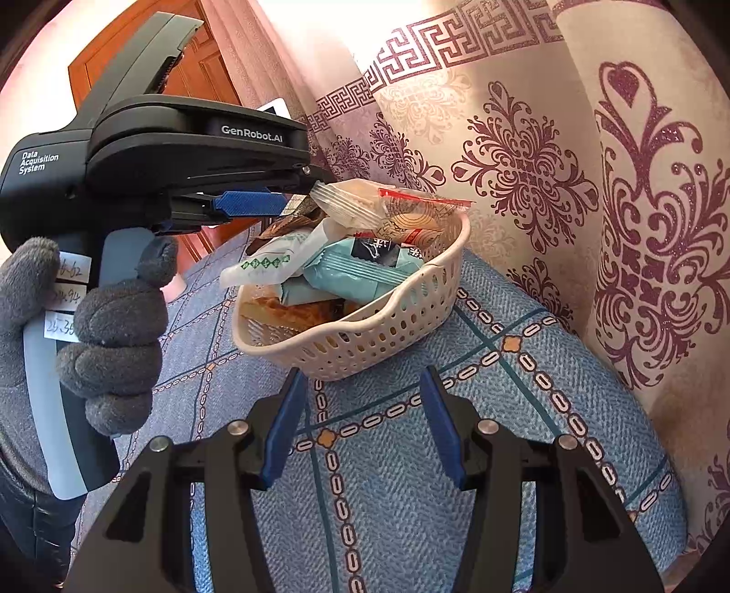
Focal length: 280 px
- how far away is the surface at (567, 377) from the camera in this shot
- Approximately 4.5 in.
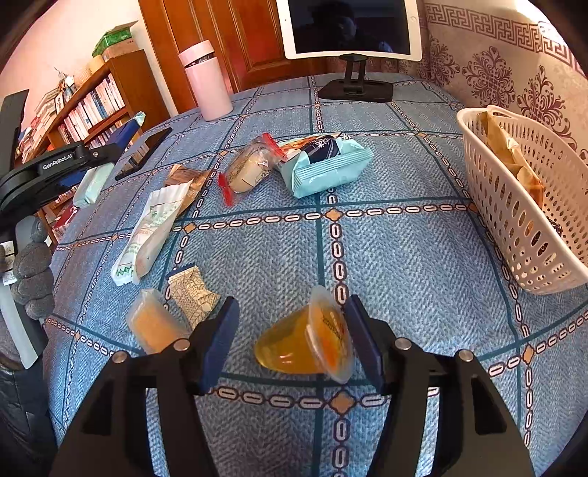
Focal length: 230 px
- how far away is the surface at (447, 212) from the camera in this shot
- Approximately 5.8 in.
